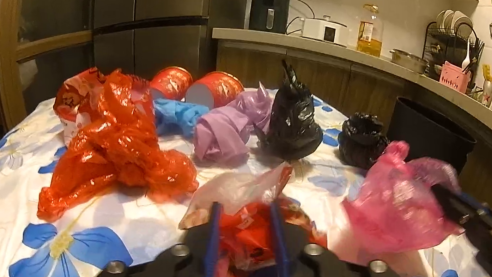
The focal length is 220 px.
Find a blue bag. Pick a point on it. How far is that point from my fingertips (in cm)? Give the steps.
Where the fingertips would meet: at (245, 213), depth ≈ 13.1 cm
Blue bag: at (177, 115), depth ≈ 23.9 cm
Forward = object depth - fingertip depth = 23.9 - 13.1 = 10.8 cm
Right of the fingertips ≈ -7.8 cm
Down from the fingertips ≈ -8.2 cm
Straight-line distance = √(forward² + right² + down²) = √(10.8² + (-7.8)² + (-8.2)²) = 15.6 cm
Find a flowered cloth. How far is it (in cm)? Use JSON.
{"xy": [71, 254], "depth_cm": 9.9}
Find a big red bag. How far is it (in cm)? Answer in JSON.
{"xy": [120, 145], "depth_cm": 14.4}
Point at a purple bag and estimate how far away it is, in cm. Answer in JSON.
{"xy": [226, 131], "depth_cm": 20.6}
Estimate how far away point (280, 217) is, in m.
0.10
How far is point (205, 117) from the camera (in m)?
0.20
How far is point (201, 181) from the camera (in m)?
0.20
